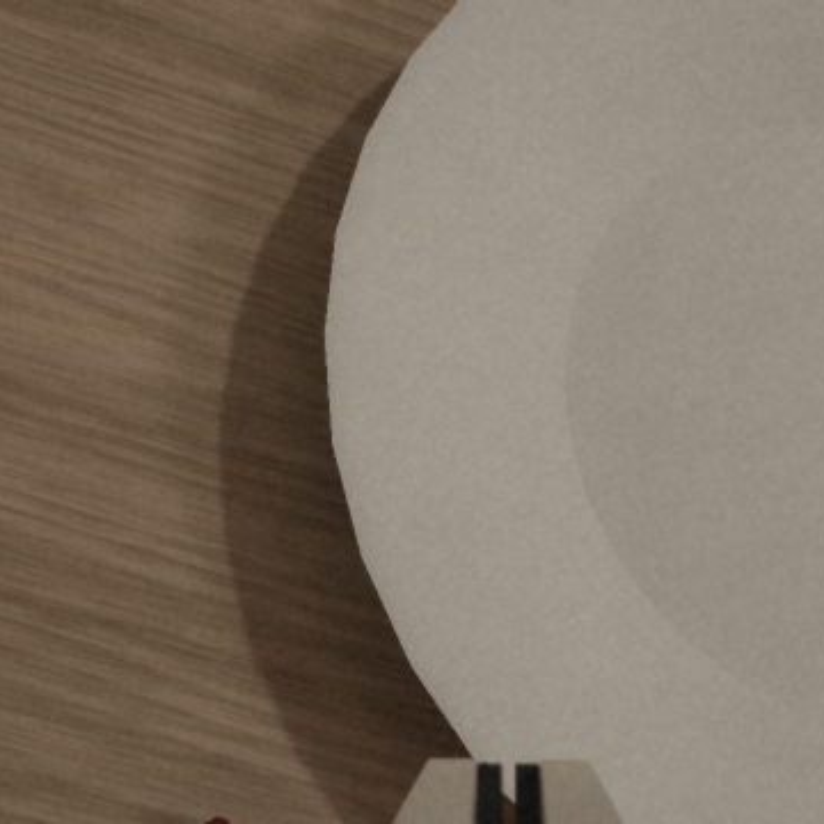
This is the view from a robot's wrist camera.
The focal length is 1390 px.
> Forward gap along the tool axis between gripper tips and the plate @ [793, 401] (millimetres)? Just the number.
111
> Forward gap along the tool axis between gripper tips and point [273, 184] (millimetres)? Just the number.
116
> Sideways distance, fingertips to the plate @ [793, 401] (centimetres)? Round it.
right: 5
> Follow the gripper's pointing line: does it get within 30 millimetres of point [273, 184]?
No.
